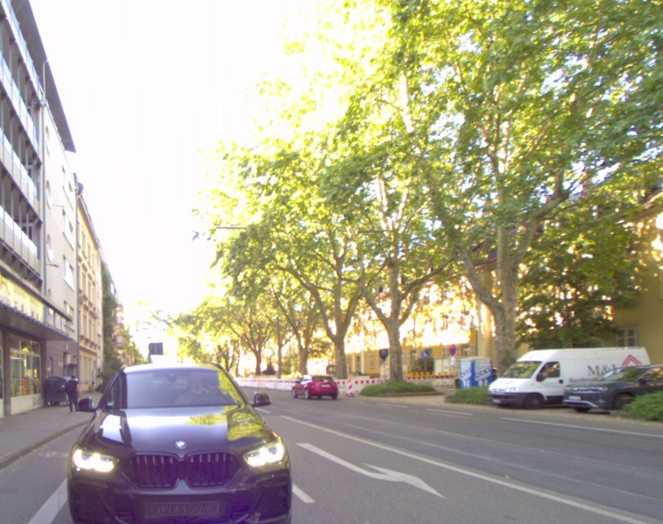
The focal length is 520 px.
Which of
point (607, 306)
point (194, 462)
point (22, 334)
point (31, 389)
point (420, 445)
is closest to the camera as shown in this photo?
point (194, 462)

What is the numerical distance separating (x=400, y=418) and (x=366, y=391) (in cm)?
1842

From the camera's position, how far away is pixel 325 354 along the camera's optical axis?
261 ft

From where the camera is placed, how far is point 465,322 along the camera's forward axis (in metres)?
51.5

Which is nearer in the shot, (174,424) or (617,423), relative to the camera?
(174,424)

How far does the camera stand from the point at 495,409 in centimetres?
2368

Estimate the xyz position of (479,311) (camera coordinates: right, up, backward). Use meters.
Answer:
(11.32, -4.59, -49.55)

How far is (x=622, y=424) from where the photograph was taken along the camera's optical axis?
18.1m

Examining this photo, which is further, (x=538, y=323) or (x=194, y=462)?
(x=538, y=323)

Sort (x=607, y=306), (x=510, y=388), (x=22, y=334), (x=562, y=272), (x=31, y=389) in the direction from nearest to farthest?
(x=22, y=334) < (x=31, y=389) < (x=510, y=388) < (x=562, y=272) < (x=607, y=306)

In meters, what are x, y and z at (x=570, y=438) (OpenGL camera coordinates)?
(5.19, -4.15, -13.56)

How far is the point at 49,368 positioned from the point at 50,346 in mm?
1445

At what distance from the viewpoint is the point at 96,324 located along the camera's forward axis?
44900 millimetres

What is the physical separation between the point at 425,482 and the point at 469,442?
4.94m

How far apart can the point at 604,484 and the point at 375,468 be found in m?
3.00

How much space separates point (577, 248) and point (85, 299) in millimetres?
31578

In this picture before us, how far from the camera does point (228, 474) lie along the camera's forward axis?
3728 millimetres

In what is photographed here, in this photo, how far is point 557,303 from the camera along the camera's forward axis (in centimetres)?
3525

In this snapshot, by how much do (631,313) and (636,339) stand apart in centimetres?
157

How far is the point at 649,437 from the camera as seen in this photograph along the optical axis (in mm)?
14297

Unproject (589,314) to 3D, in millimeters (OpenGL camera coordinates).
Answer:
(13446, -3400, -34847)

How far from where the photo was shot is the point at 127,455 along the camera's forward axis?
12.3 ft
